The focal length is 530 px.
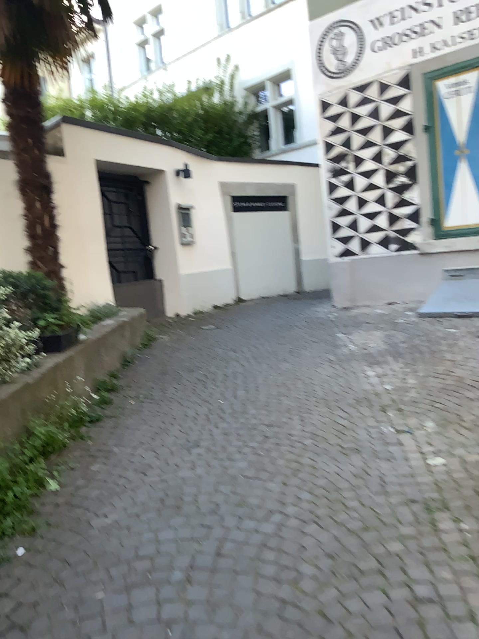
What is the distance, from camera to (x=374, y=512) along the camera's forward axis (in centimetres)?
221

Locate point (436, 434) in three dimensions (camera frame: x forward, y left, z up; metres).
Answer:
(2.92, -1.09, -0.67)

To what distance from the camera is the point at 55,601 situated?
179cm

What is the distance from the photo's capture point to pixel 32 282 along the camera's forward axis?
12.9 ft

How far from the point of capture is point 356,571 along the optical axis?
1850mm

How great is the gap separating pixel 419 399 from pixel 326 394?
615 millimetres

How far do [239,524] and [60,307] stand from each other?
7.87ft

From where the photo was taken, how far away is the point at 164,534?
213 centimetres

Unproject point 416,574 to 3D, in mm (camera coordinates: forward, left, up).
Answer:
(1823, -609, -894)

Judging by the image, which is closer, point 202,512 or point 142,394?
point 202,512

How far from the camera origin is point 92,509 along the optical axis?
2365 millimetres

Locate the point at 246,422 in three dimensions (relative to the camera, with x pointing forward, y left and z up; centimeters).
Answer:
(329, -5, -67)

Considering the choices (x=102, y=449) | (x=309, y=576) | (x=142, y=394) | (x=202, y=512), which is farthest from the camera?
(x=142, y=394)

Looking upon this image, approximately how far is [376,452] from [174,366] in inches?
96.2

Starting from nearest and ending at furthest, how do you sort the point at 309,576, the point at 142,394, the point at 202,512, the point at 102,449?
the point at 309,576 → the point at 202,512 → the point at 102,449 → the point at 142,394

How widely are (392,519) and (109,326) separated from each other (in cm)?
334

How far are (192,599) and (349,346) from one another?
3.51m

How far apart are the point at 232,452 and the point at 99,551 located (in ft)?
3.18

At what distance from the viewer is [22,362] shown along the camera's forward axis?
3.22 meters

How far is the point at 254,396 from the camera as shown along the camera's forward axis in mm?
3771

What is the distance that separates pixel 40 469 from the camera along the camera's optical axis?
8.60ft
